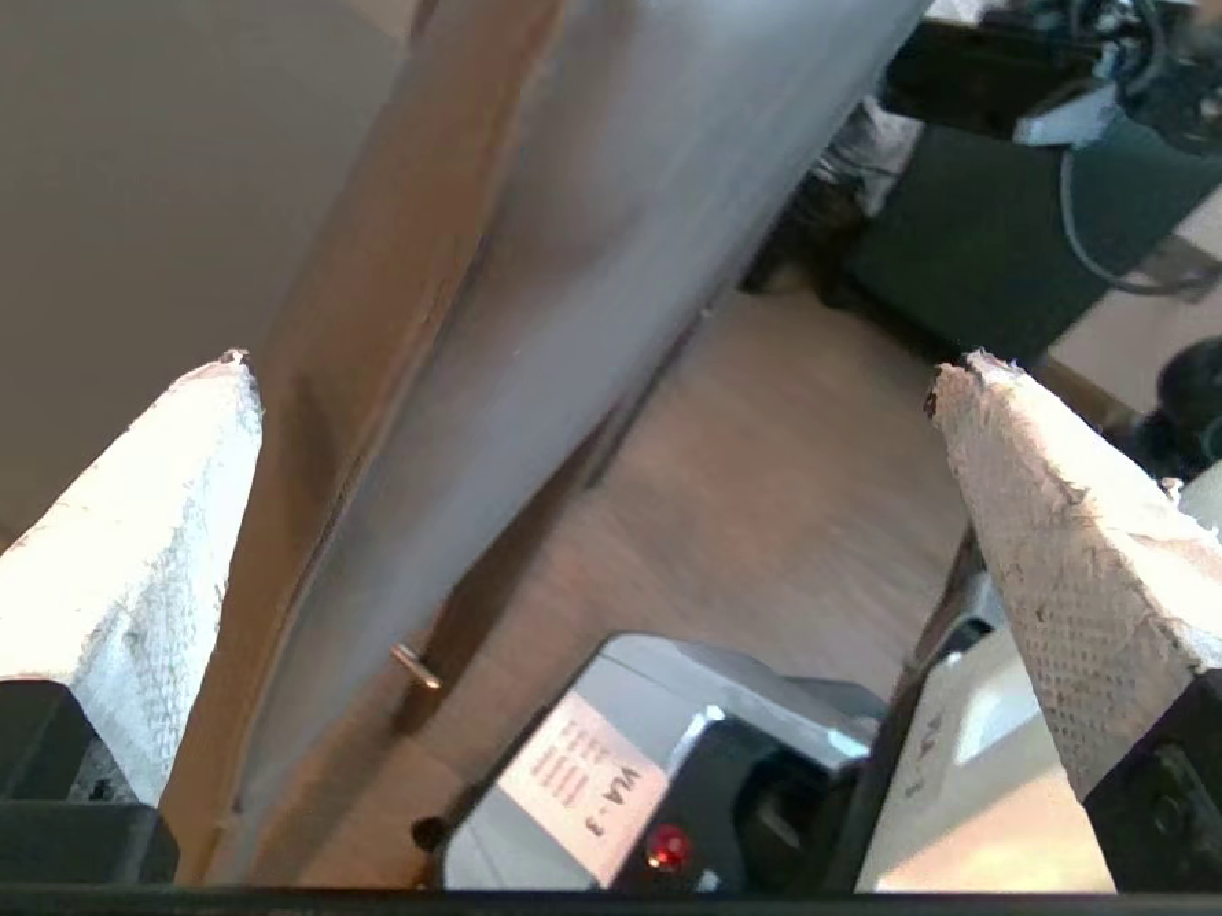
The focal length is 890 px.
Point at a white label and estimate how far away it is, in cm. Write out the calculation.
Location: (584, 783)
Opposite edges: (531, 736), (639, 834)
Apparent span = √((639 - 531)² + (834 - 736)²) = 146 px
Actual span ≈ 10.1 cm
Distance from the camera = focal length · actual span / apparent span = 890 · 10.1 / 146 = 61.6 cm
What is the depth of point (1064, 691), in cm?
10.2
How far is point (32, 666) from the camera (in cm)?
8.1
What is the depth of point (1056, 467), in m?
0.109
